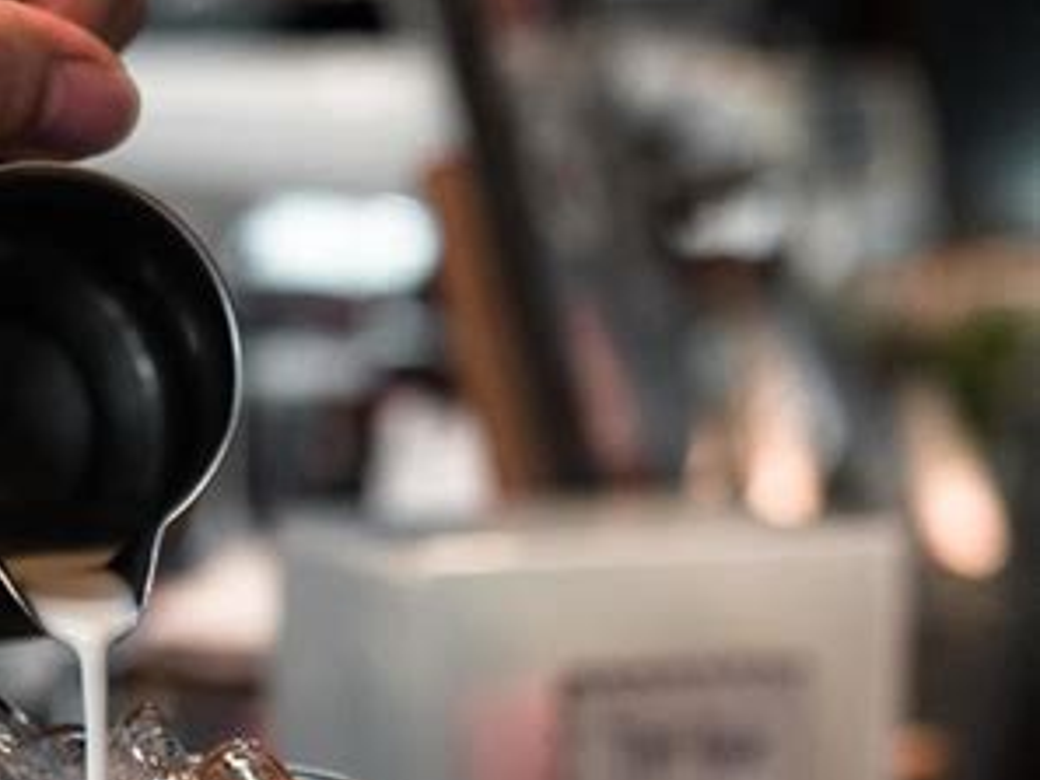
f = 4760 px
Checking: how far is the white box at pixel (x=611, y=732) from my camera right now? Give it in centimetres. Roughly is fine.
102

